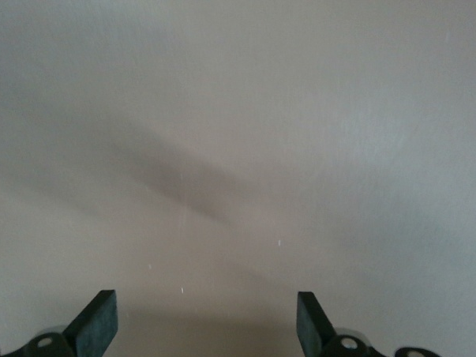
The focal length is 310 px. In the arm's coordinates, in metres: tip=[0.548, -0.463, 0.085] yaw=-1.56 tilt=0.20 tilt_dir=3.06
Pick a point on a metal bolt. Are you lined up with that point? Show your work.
Metal bolt: pixel (415, 355)
Going straight down, the gripper lands at: (215, 236)
Offset right in the picture ≈ 0.070 m
Offset up in the picture ≈ 0.029 m, ignoring height (the point only appears below the landing spot because of the viewpoint)
Picture right, in the arm's axes = (cos(yaw), sin(yaw)) = (cos(-1.56), sin(-1.56)) = (0.011, -1.000)
Picture up, in the arm's axes = (-sin(yaw), cos(yaw)) = (1.000, 0.011)
Move = offset right × picture right + offset up × picture up = 0.070 × (0.011, -1.000) + 0.029 × (1.000, 0.011) = (0.030, -0.070) m
Target = tip + move = (0.548, -0.463) + (0.030, -0.070) = (0.578, -0.533) m
Distance to move = √(0.030² + (-0.070)²) = 0.076 m
Lined up (within 0.02 m)? 0.076 ≥ 0.02, so no
